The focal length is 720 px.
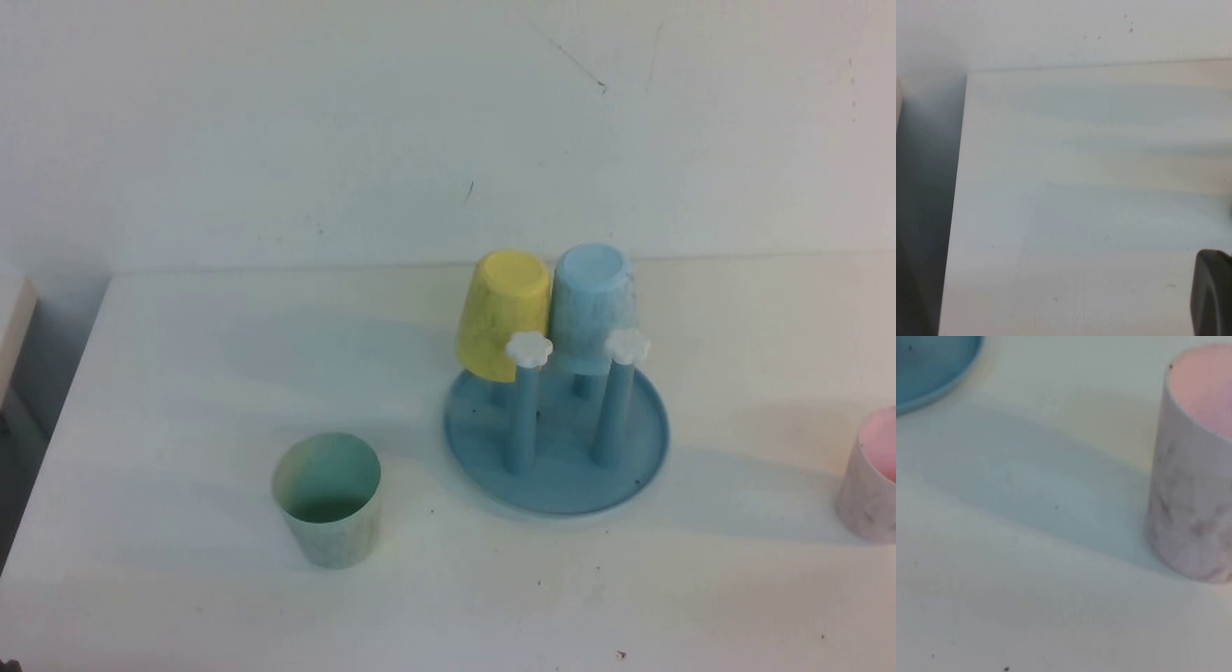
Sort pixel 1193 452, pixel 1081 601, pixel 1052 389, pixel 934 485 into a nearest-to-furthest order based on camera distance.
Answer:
pixel 1193 452 → pixel 1081 601 → pixel 934 485 → pixel 1052 389

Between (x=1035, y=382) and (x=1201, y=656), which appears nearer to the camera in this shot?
(x=1201, y=656)

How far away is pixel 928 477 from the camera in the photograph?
362 millimetres

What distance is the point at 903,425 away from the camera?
388mm

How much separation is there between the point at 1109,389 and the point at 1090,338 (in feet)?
0.190

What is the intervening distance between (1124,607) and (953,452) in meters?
0.125

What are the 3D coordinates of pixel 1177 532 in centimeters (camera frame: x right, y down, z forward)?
(5.1, 1.3, 32.1)

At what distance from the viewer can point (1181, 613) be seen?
12.80 inches

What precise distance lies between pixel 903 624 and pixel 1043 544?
76 mm

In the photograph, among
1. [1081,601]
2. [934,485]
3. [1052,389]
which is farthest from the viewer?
[1052,389]

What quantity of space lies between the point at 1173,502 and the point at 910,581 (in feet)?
0.388

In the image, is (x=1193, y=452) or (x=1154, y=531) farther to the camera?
(x=1154, y=531)

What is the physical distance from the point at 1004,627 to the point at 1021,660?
17 mm

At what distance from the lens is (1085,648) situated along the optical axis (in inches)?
11.93

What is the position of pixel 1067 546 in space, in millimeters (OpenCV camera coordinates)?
(2, 20, 343)

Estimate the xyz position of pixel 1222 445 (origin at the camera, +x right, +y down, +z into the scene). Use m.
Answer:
(0.060, -0.022, 0.271)

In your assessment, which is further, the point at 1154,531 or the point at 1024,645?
the point at 1154,531

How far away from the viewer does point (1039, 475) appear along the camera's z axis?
1.235 ft

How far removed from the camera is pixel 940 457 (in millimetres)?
374

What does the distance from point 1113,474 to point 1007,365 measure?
11.0cm

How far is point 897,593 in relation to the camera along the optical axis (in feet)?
1.014

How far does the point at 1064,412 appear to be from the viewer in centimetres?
41.9

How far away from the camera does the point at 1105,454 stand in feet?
1.306
